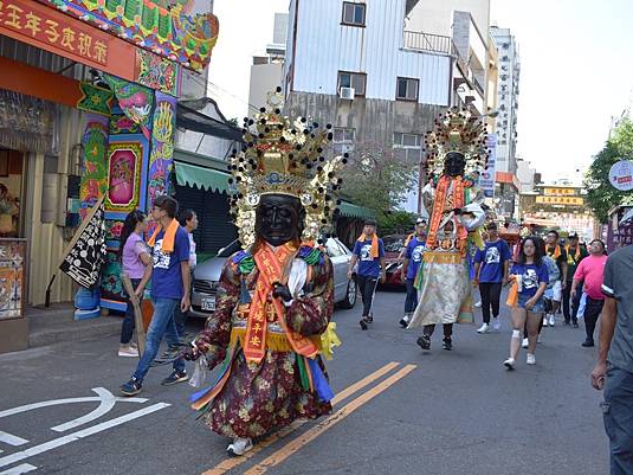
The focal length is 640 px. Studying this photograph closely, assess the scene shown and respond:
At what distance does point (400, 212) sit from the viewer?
23267mm

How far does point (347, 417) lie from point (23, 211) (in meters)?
6.42

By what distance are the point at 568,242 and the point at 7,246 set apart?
34.1 ft

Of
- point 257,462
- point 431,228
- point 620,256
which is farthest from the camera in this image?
point 431,228

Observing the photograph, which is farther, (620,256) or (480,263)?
(480,263)

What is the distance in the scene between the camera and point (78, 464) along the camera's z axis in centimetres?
409

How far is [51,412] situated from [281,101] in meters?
3.09

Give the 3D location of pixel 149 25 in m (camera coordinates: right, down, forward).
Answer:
(-2.33, -2.96, 8.98)

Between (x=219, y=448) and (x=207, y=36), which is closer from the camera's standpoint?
(x=219, y=448)

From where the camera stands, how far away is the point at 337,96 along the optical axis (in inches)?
1127

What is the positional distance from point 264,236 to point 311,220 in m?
0.38

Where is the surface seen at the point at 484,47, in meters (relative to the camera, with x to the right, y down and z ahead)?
(12.00, -13.52, 45.63)

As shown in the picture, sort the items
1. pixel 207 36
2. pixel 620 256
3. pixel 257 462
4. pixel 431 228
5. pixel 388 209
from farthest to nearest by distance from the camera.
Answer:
pixel 388 209
pixel 207 36
pixel 431 228
pixel 257 462
pixel 620 256

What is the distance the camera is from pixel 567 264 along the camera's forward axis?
1198 centimetres

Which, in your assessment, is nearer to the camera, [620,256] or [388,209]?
[620,256]

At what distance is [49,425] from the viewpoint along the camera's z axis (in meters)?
4.86

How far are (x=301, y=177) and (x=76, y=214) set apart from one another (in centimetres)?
607

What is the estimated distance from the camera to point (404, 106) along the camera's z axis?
93.0 feet

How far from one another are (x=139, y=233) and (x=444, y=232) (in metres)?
3.78

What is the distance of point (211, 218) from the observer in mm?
13555

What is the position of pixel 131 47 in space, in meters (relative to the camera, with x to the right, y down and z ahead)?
(-2.51, -2.58, 8.75)

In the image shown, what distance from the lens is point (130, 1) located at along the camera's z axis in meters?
8.60

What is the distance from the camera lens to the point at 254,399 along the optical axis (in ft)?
14.0
